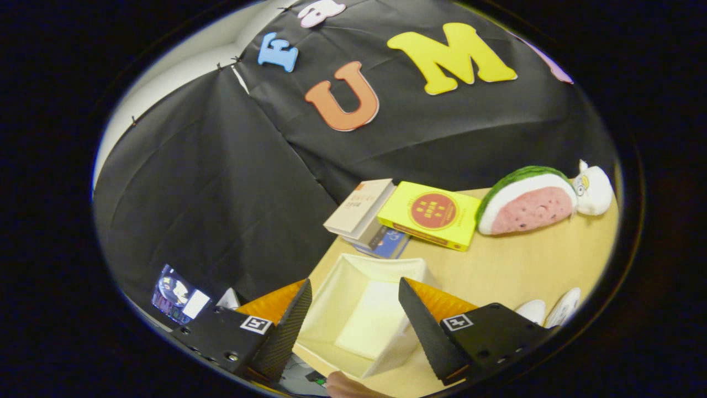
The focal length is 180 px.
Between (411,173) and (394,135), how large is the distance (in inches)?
8.07

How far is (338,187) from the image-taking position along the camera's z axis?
102.6cm

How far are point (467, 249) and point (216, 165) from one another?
3.699ft

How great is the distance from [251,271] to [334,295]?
71.9cm

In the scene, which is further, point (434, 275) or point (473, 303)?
point (434, 275)

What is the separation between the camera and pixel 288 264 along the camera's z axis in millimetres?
901

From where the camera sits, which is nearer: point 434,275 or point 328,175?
point 434,275

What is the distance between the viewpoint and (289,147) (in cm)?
92.6

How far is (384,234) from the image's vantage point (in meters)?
0.517

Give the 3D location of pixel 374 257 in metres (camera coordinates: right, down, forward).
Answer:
(0.046, 0.187, 0.511)

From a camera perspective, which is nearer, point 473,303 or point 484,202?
point 473,303

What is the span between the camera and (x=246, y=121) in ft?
2.498

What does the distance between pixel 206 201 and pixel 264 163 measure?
403mm

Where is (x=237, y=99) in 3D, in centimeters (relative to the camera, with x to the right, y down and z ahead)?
(-74.4, -73.2, 70.0)

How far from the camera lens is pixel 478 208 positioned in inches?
15.72

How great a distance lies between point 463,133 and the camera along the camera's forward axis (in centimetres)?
51.4

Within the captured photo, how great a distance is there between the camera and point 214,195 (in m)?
0.685
